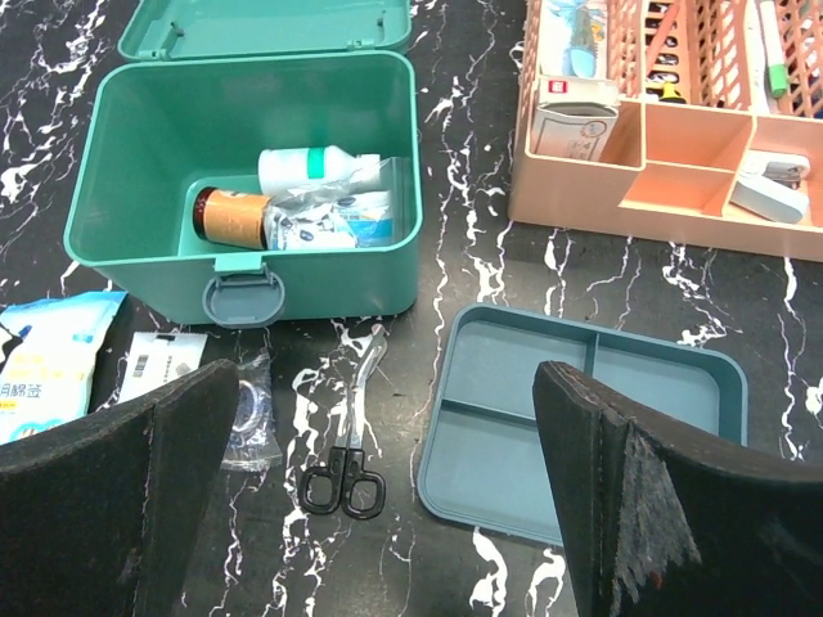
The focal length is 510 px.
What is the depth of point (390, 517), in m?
0.36
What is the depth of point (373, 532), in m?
0.35
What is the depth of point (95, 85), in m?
0.51
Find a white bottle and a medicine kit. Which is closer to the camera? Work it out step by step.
White bottle: at (296, 167), depth: about 40.9 cm
Medicine kit: at (224, 84), depth: about 36.5 cm
Comparison: 36.5 < 40.9
Closer to the camera: medicine kit
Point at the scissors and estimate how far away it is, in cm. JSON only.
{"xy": [343, 469], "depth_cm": 36.6}
